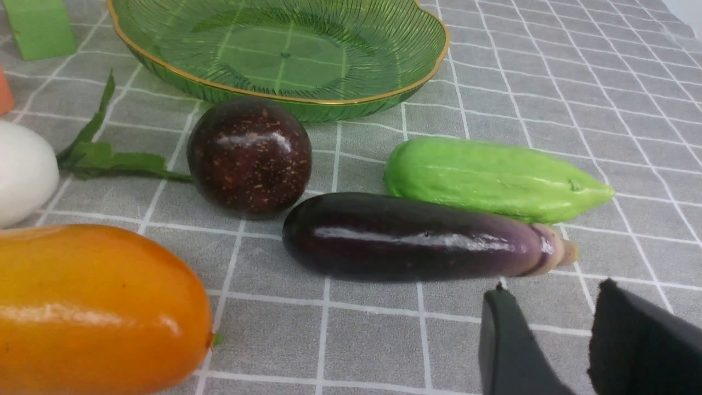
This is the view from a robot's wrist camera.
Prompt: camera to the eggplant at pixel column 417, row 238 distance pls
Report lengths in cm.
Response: Around 24.1 cm.

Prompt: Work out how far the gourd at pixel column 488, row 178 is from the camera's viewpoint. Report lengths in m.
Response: Roughly 0.272 m.

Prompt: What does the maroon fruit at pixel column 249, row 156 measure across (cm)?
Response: It's about 6.2 cm across.

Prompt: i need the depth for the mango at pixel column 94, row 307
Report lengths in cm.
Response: Looks like 16.0 cm.

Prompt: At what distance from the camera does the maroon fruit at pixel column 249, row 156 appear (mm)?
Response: 238 mm, roughly.

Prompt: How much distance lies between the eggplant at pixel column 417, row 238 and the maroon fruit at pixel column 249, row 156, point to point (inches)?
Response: Around 3.5 in.

